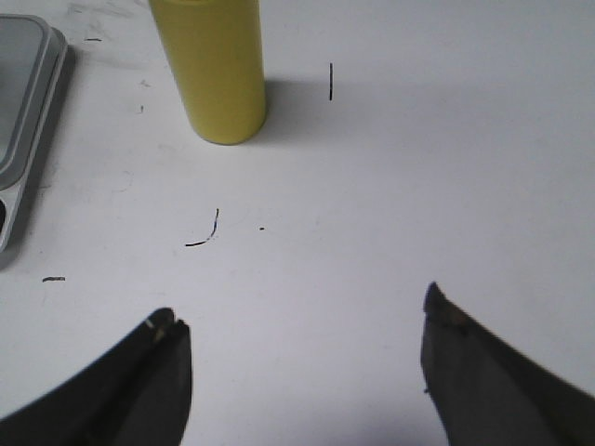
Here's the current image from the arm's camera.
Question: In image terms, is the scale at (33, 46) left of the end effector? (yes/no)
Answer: yes

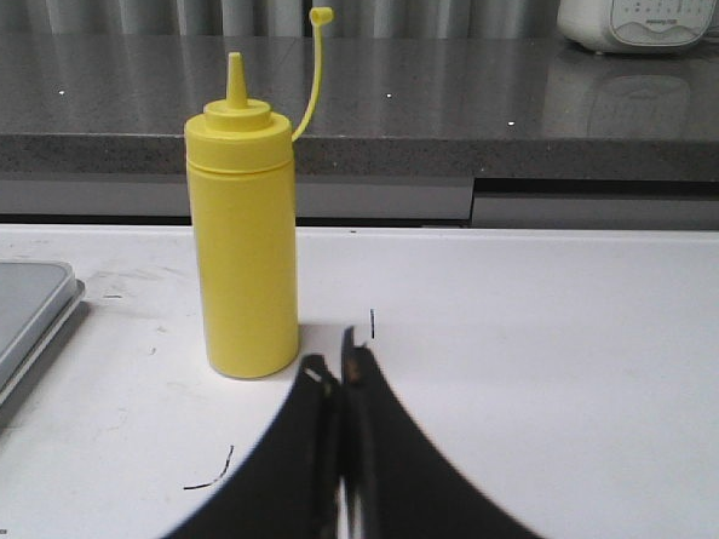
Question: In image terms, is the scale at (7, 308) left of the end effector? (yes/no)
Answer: yes

